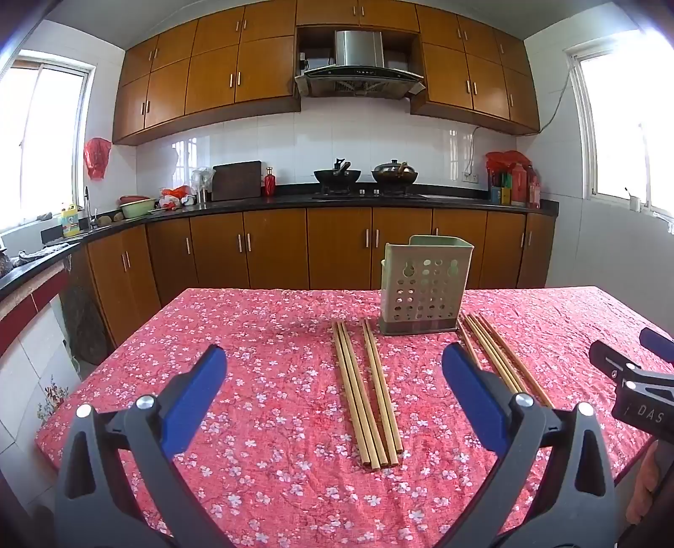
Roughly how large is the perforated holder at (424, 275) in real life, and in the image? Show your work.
Real span ~ 15.7 cm
Edges: (424, 332), (428, 235)
Apparent span = sqrt((428 - 424)**2 + (332 - 235)**2) = 97 px
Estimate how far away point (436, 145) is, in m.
1.858
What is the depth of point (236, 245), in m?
1.503
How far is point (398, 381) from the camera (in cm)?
29.1
